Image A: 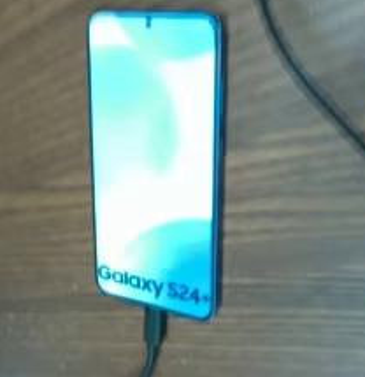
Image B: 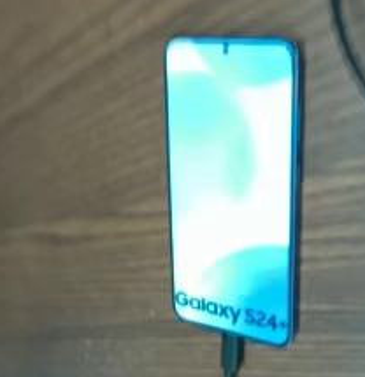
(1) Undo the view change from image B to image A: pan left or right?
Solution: Left.
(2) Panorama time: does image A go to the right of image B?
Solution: Yes.
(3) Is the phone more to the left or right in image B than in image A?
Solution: Right.
